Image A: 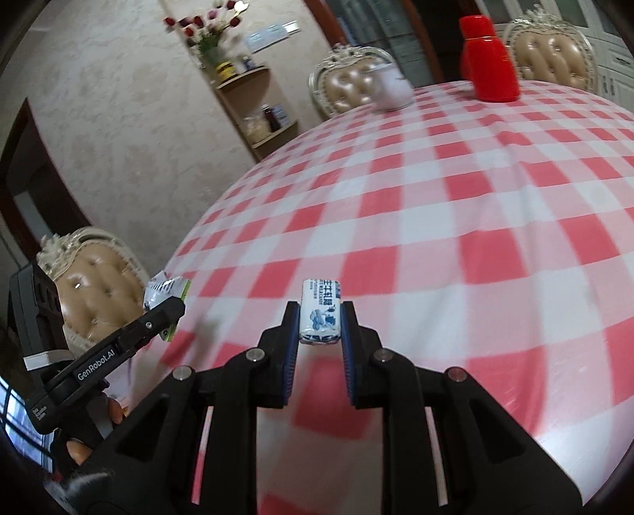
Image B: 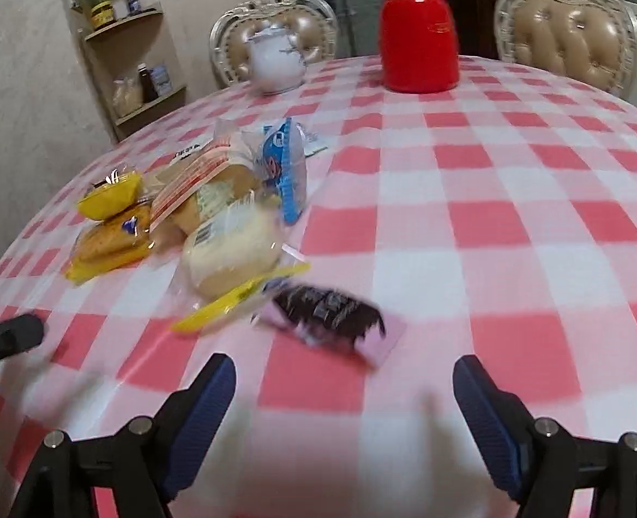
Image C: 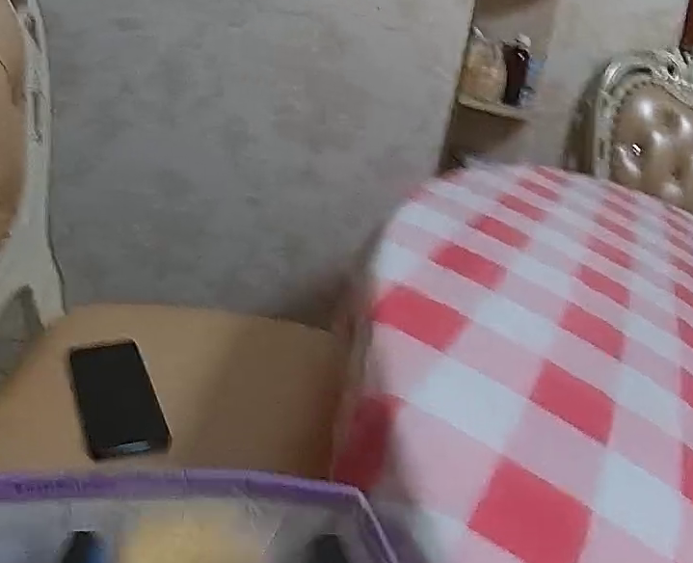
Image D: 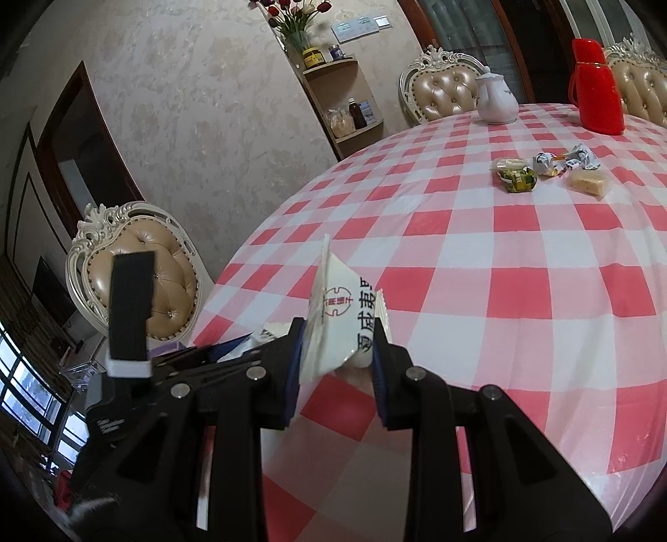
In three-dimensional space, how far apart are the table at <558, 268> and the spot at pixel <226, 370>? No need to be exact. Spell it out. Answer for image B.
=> twenty centimetres
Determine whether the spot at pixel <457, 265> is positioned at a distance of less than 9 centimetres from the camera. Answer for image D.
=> no
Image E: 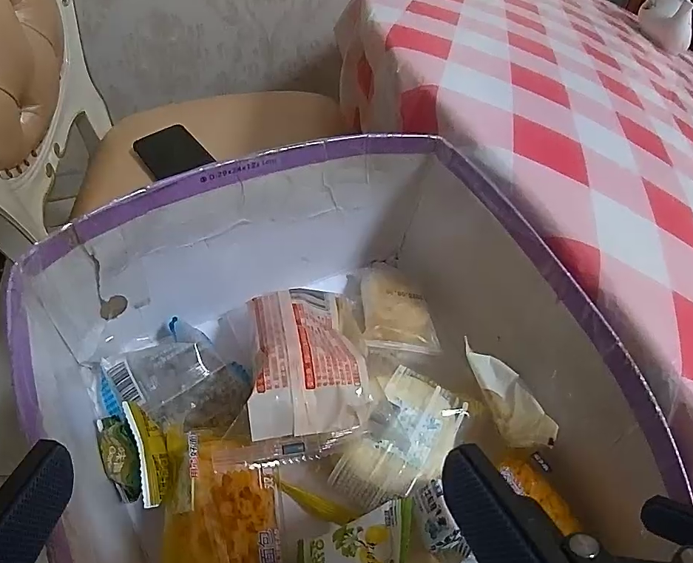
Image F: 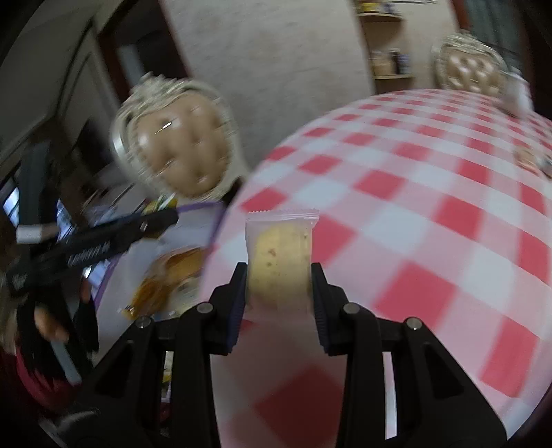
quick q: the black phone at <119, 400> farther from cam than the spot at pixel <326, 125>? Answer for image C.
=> no
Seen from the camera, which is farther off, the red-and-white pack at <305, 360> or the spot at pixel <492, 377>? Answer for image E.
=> the spot at pixel <492, 377>
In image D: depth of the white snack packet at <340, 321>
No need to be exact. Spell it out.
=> eleven centimetres
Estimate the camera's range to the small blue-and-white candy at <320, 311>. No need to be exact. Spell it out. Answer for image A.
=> eleven centimetres
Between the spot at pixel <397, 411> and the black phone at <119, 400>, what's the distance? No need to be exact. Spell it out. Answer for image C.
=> thirty-six centimetres
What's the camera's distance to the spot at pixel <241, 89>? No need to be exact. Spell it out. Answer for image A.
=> one hundred eight centimetres
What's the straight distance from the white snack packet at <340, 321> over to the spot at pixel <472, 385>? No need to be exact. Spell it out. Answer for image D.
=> ten centimetres
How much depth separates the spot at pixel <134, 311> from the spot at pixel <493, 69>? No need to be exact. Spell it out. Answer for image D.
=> one hundred centimetres
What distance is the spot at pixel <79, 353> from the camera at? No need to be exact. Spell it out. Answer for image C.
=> fifty-nine centimetres
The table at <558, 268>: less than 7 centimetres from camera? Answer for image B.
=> no
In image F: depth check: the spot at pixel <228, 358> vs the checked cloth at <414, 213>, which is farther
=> the checked cloth at <414, 213>
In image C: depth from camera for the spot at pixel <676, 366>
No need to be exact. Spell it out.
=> forty-two centimetres
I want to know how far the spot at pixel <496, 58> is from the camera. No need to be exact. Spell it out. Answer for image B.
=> one hundred sixty-seven centimetres
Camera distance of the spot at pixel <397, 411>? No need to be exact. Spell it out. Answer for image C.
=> twenty-eight centimetres
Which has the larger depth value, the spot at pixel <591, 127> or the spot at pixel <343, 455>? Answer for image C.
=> the spot at pixel <591, 127>
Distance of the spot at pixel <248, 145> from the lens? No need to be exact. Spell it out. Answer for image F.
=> one hundred thirty centimetres
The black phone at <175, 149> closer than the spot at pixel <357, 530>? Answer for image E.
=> no
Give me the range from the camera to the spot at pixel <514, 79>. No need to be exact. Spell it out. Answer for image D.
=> one hundred eleven centimetres
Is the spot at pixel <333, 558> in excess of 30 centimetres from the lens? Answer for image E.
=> no
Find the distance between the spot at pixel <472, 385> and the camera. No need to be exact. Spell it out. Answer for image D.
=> thirteen centimetres
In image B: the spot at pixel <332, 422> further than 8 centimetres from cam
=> yes
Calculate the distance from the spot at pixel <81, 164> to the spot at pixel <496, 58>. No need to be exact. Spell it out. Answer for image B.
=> two hundred thirty-one centimetres
